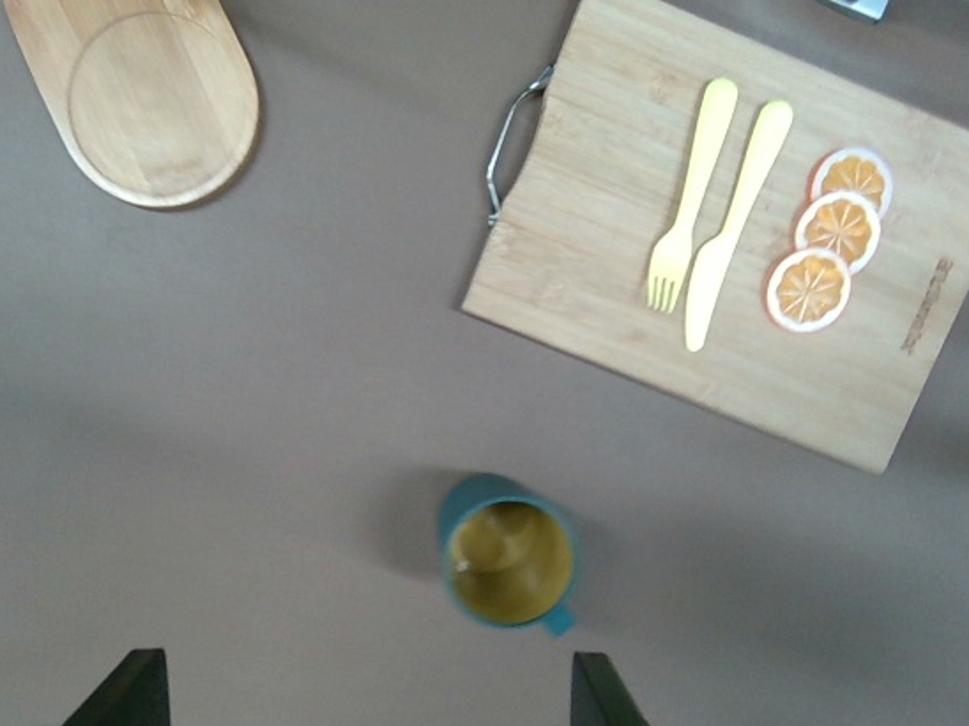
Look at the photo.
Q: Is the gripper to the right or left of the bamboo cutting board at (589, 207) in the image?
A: left
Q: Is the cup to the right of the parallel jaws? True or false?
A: True
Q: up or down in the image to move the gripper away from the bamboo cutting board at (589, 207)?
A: down
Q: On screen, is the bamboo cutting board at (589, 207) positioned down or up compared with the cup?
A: up
